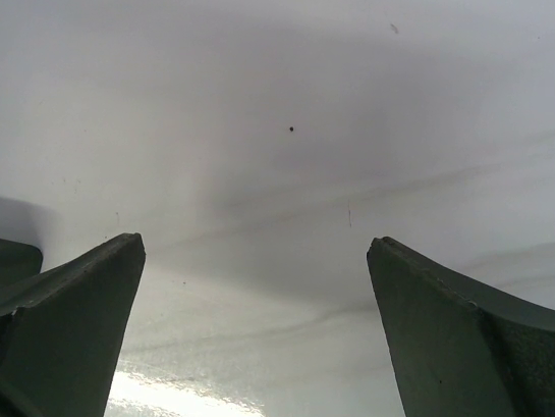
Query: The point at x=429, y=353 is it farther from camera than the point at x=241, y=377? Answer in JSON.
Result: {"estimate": false}
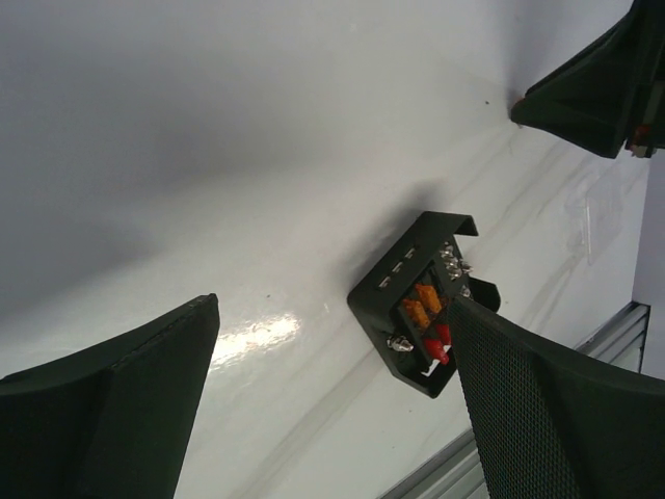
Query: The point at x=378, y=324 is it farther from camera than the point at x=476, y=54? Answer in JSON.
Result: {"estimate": false}
